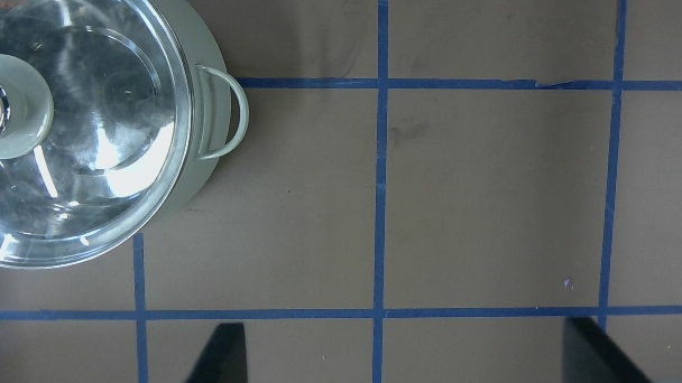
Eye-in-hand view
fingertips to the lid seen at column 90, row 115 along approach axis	0.242m
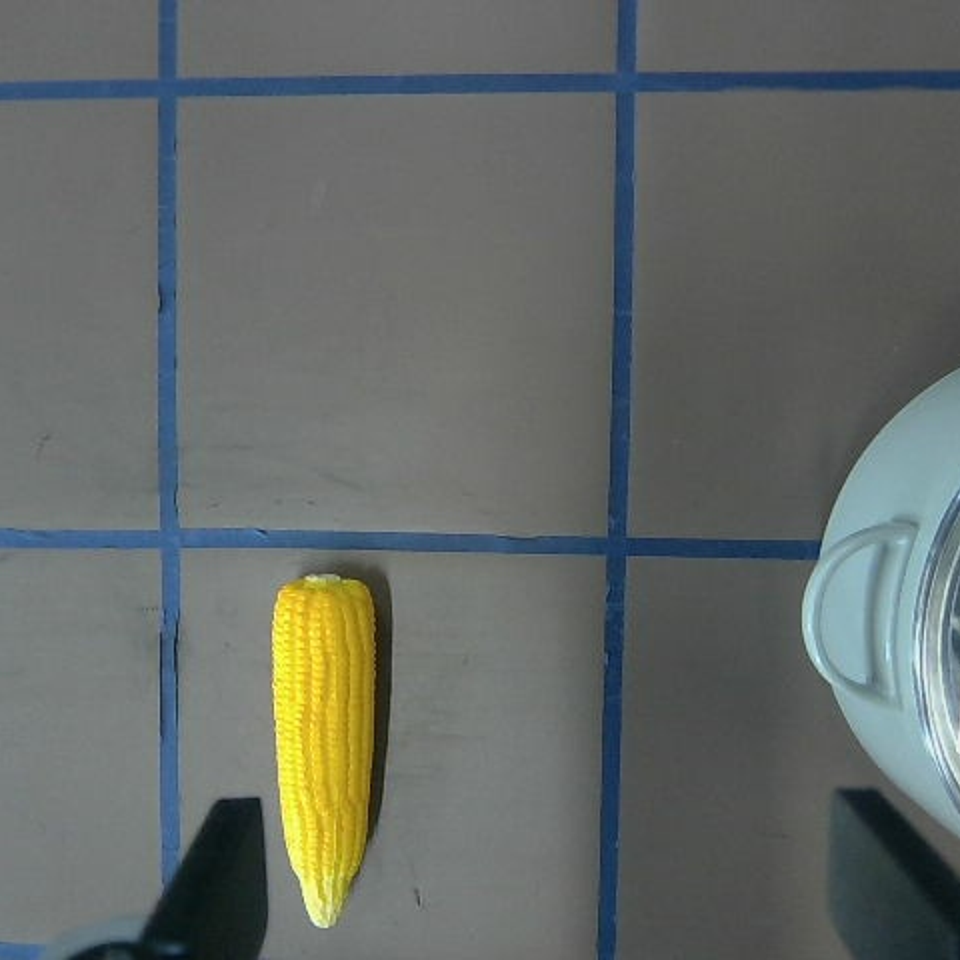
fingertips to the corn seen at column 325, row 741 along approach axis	0.288m
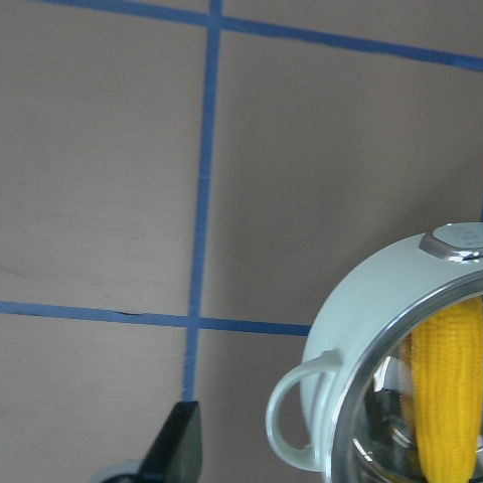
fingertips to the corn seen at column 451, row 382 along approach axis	0.152m
